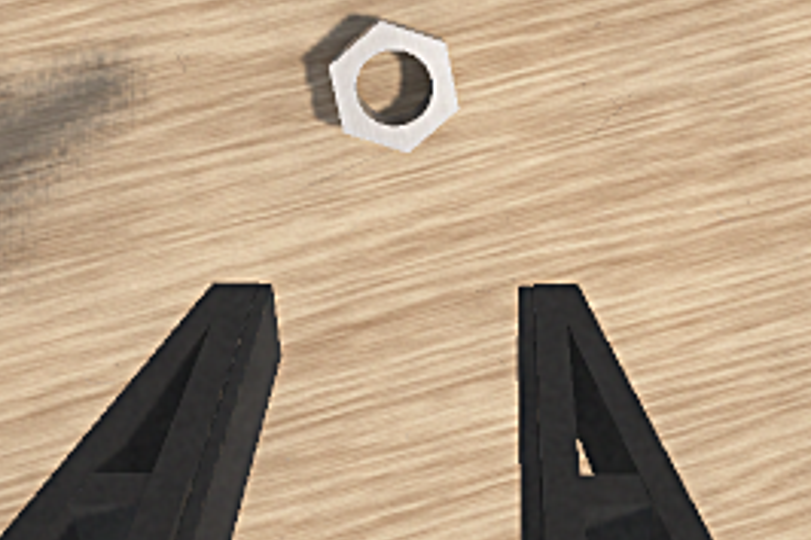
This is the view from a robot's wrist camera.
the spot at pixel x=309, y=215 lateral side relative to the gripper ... Left.
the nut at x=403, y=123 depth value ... 234 millimeters.
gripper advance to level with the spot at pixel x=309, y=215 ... 123 millimeters.
